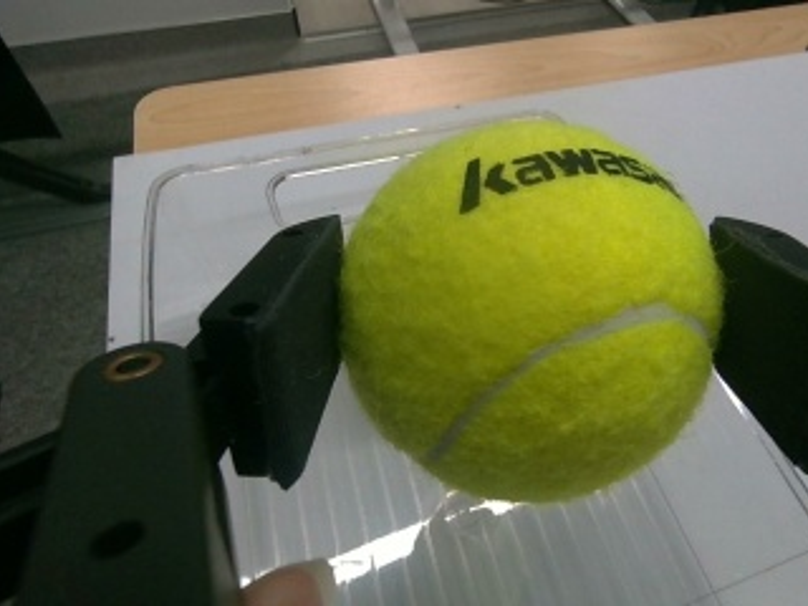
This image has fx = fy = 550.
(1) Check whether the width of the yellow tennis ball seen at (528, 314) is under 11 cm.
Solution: yes
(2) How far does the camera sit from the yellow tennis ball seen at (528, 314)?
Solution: around 66 mm
